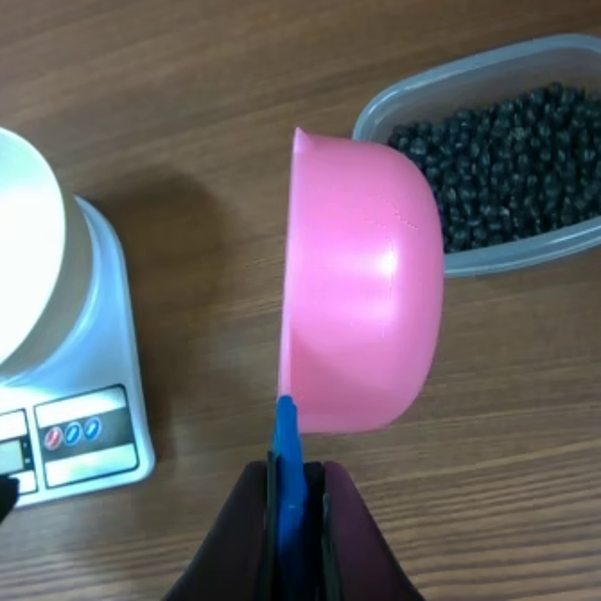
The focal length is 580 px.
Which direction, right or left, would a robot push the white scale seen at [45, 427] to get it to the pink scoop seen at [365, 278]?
right

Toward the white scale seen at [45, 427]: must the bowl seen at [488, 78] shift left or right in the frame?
left

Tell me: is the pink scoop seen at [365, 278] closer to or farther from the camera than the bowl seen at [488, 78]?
closer

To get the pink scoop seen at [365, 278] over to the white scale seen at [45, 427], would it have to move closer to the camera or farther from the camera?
farther

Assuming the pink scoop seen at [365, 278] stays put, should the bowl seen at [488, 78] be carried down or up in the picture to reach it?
down

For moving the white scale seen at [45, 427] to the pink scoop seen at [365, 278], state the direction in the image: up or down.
up

